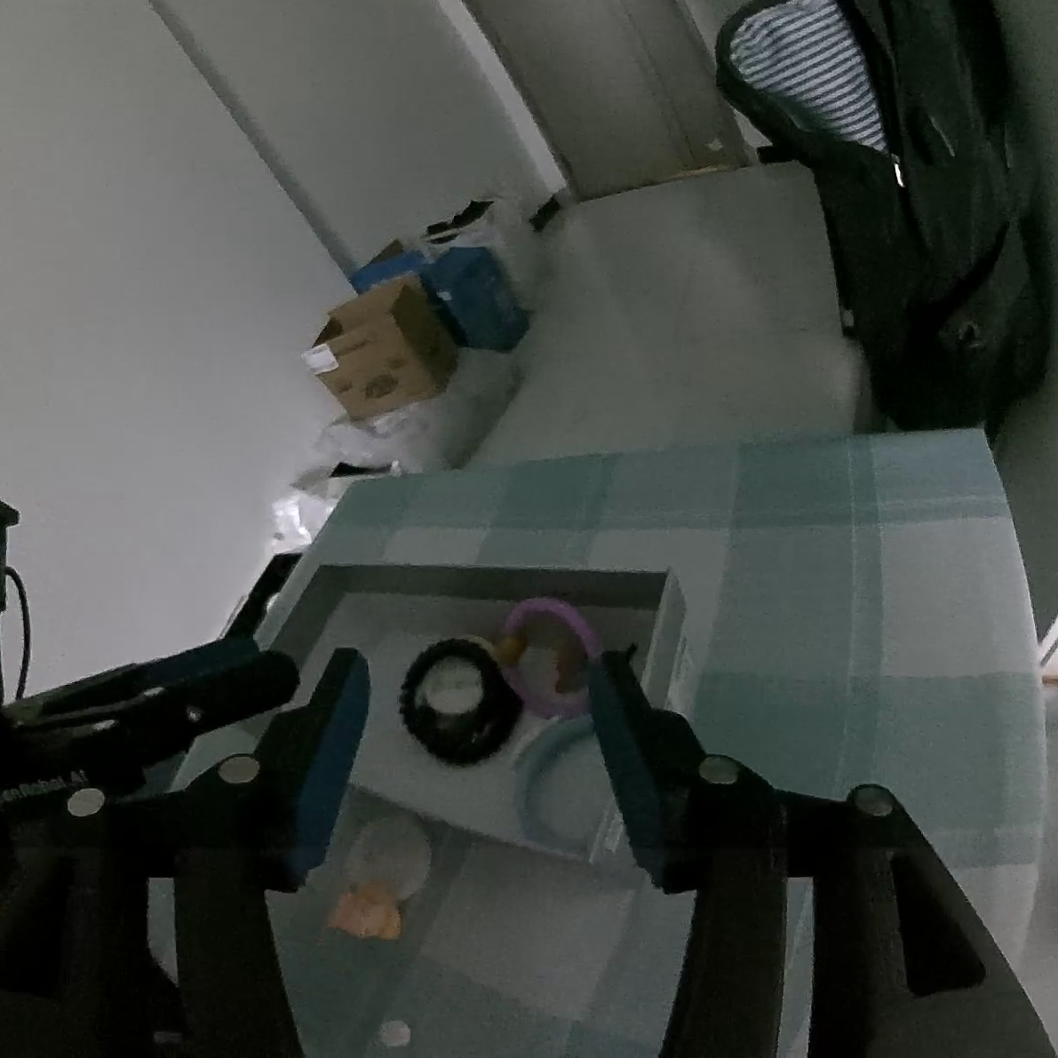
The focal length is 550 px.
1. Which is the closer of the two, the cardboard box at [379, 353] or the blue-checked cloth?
That would be the blue-checked cloth.
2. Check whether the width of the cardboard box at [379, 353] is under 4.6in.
No.
